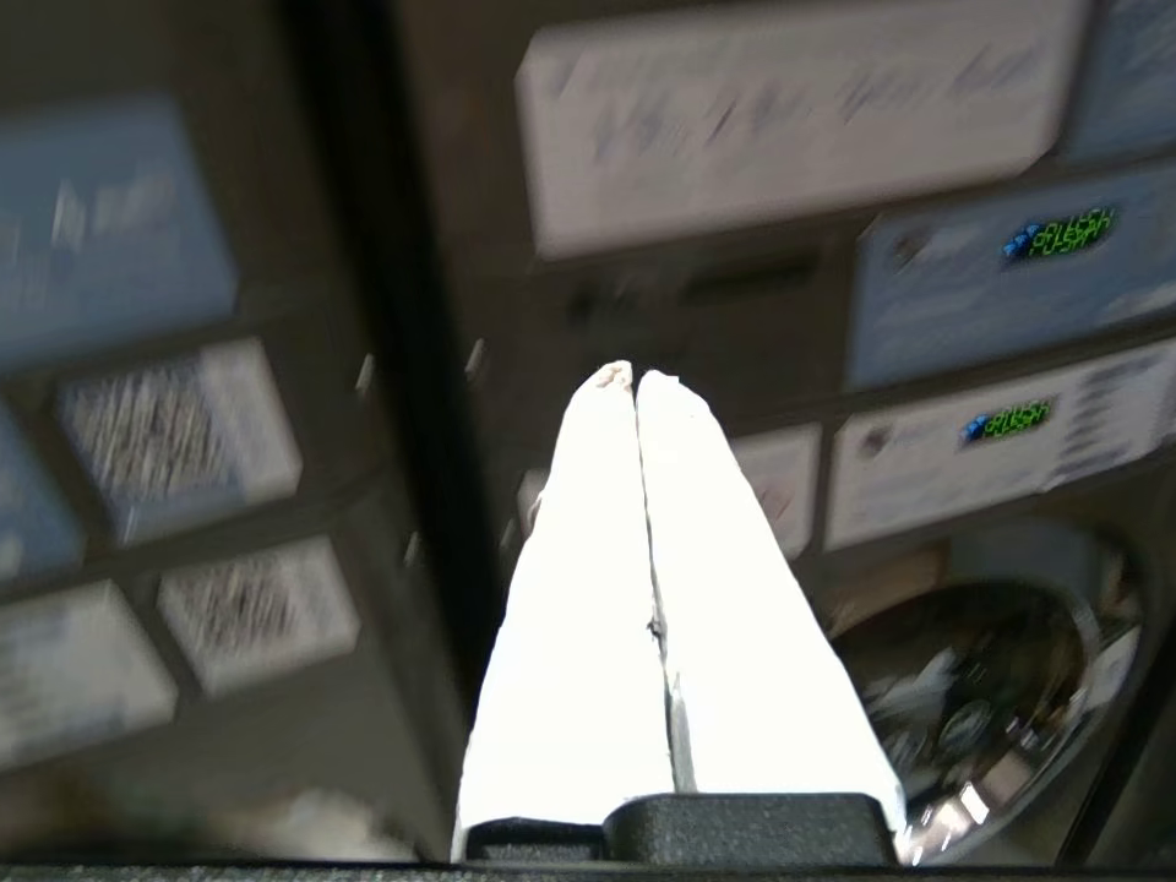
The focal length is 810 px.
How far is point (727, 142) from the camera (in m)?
0.394
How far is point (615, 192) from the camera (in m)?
0.397
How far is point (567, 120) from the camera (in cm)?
37.3
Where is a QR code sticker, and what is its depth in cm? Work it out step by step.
Position in the image: (257, 610)
Edges: (177, 638), (346, 587)
Apparent size = sqrt((346 - 177)^2 + (638 - 587)^2) = 177 px
Real size: about 10.4 cm
Depth = focal length * real size / apparent size = 810 * 10.4 / 177 = 47.6 cm
